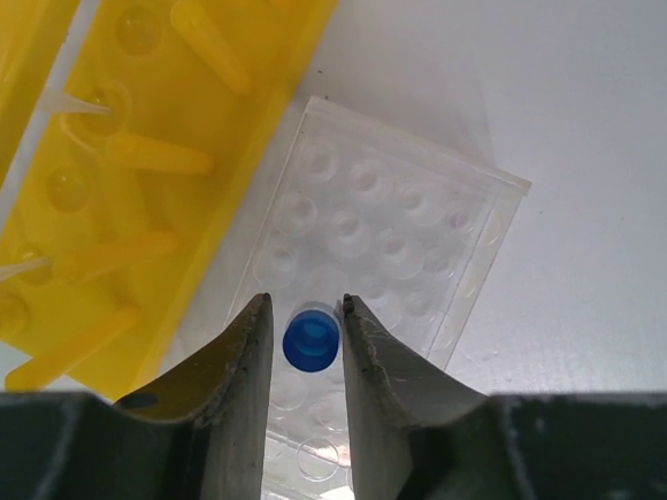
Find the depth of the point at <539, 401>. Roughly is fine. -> The point at <539, 401> sits 3cm from the camera.
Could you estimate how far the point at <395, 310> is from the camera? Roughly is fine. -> From the lens, the point at <395, 310> is about 20cm away.
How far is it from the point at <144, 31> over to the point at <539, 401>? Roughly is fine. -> Between the point at <144, 31> and the point at <539, 401>, the distance is 18cm.
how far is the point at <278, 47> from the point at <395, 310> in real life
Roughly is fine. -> In the real scene, the point at <395, 310> and the point at <278, 47> are separated by 11cm, point to point.
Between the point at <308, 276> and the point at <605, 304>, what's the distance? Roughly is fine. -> The vector from the point at <308, 276> to the point at <605, 304> has a length of 12cm.
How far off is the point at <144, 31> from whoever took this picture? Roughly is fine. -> The estimated depth of the point at <144, 31> from the camera is 17cm.
